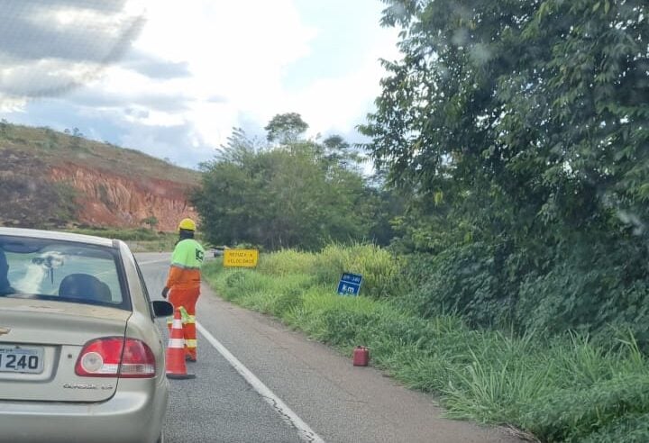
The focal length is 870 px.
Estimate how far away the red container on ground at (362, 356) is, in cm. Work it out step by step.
Opposite edges: (361, 346), (361, 366)
Actual size ≈ 27.0 cm
Size in the image = 366 - 346 = 20 px
Distance from the camera = focal length * actual size / size in the image = 870 * 27.0 / 20 = 1174.5 cm
